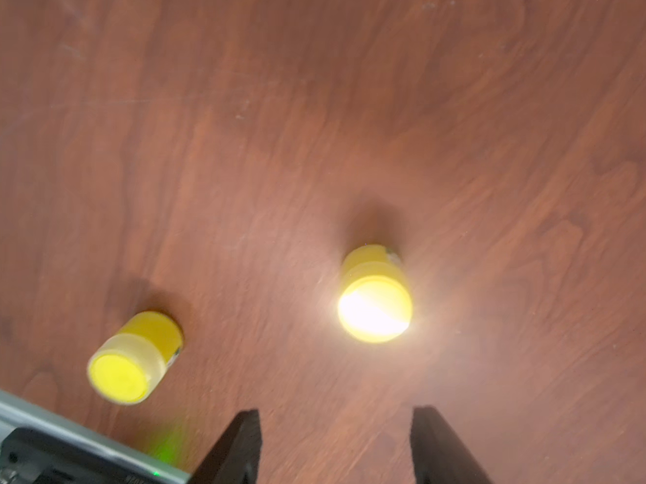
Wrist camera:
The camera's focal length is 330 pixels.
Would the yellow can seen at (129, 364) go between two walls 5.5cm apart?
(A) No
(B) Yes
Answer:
B
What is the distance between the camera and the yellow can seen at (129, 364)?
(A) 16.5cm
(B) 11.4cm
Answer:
A
